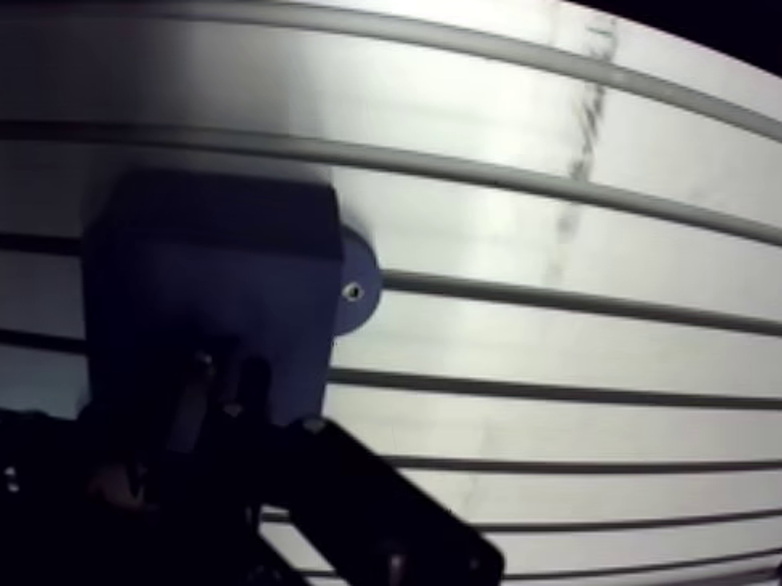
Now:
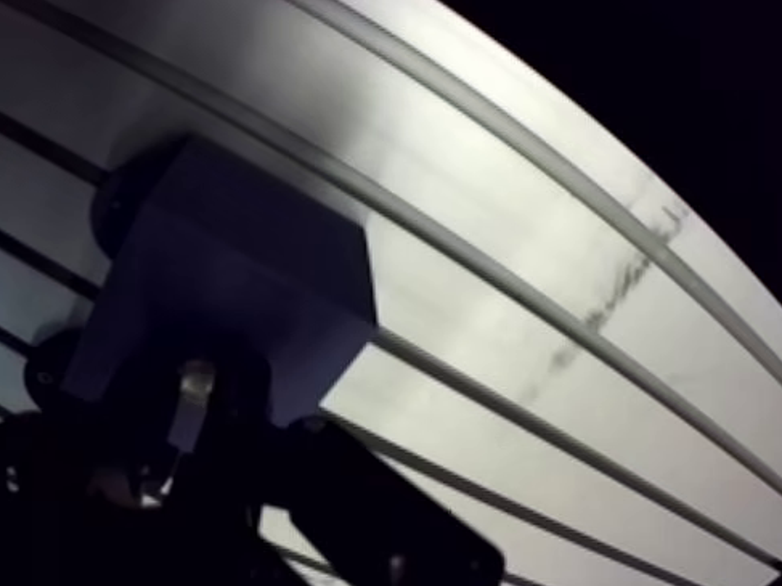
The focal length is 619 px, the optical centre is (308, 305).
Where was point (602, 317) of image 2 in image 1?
[585, 163]
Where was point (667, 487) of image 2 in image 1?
[748, 311]
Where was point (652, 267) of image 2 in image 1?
[609, 91]
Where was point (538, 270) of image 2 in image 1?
[495, 146]
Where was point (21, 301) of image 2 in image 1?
[54, 384]
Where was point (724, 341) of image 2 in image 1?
[728, 134]
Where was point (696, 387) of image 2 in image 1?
[724, 195]
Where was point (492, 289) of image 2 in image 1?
[460, 185]
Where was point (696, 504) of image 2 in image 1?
out of view
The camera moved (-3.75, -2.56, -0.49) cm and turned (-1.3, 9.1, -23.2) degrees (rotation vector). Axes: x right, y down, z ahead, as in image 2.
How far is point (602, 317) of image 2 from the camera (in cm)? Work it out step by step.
In image 1: (585, 163)
Lens distortion: too large to triangulate
Depth ~ 24.6 cm
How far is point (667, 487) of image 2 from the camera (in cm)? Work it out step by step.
In image 1: (748, 311)
Lens distortion: too large to triangulate
Depth ~ 29.5 cm
